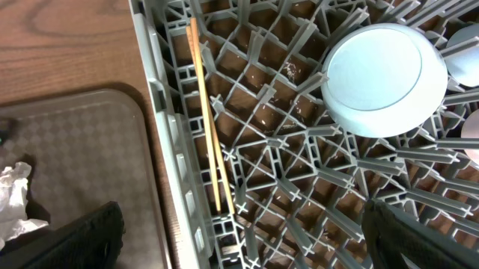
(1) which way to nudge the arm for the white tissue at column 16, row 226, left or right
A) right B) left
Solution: B
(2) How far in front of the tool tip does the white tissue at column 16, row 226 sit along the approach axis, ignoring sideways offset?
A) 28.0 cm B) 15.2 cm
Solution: B
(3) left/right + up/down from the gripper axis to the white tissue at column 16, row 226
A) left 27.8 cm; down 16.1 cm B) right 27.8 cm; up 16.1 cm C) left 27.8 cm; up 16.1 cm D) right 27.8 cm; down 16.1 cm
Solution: A
